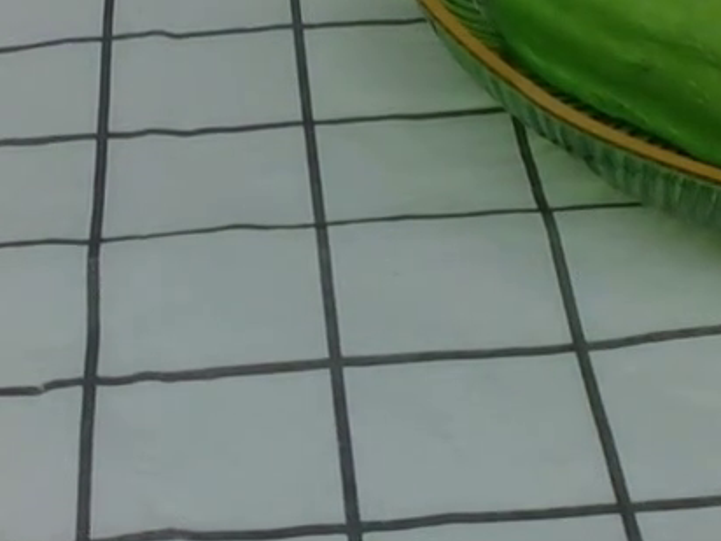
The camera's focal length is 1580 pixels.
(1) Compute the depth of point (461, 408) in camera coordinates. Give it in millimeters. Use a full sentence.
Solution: From where the picture was taken, point (461, 408) is about 298 mm away.
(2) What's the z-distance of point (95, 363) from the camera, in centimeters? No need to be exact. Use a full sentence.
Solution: Point (95, 363) appears at a camera distance of 31 cm.
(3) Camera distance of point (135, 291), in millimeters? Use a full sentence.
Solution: The z-distance from the camera to point (135, 291) is 323 mm.
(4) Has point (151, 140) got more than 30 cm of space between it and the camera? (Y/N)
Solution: Y
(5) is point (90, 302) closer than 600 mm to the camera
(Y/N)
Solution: Y
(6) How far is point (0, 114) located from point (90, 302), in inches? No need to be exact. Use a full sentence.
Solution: The actual distance between point (0, 114) and point (90, 302) is close to 3 in.
